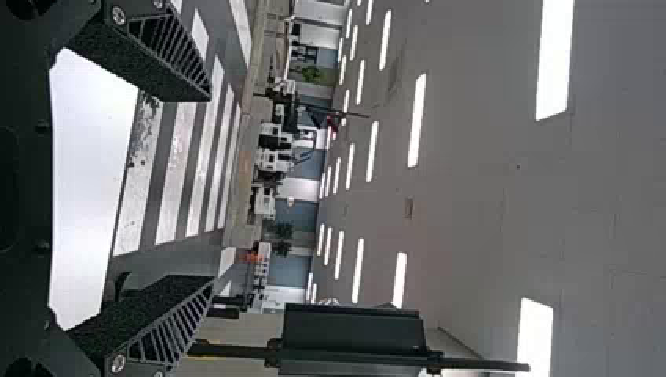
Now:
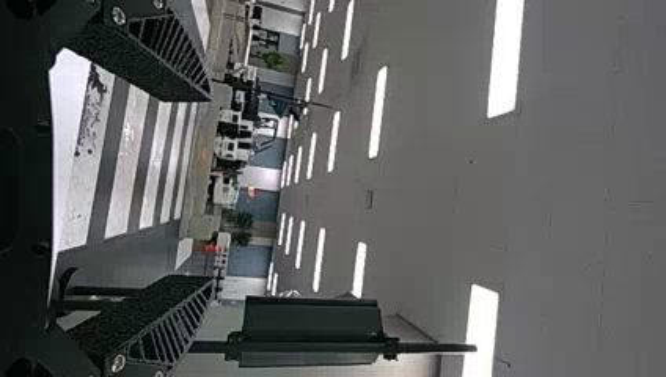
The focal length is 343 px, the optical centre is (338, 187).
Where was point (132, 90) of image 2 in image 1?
[180, 105]
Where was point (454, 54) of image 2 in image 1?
[497, 56]
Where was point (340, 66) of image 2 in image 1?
[377, 76]
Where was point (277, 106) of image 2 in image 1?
[315, 117]
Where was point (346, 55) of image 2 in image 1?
[383, 65]
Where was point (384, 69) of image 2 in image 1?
[422, 77]
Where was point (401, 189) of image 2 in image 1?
[442, 197]
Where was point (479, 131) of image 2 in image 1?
[527, 134]
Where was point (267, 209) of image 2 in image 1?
[307, 220]
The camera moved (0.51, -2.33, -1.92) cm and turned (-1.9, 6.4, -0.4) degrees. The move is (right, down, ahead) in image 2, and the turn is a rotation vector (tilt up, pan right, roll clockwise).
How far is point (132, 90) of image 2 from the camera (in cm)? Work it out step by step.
Match in image 1: (180, 105)
Lens distortion: small
With the camera's turn undone = (180, 105) rotated by (1.9, -6.4, 0.4) degrees = (130, 86)
Shift in y = 86 - 90 = -4 px, too small to triangulate
Depth by eye ≈ 302.0 cm
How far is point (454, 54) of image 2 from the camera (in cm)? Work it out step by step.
Match in image 1: (497, 56)
Lens distortion: small
With the camera's turn undone = (497, 56) rotated by (1.9, -6.4, 0.4) degrees = (455, 50)
Shift in y = 50 - 54 = -4 px, too small to triangulate
Depth by eye ≈ 300.7 cm
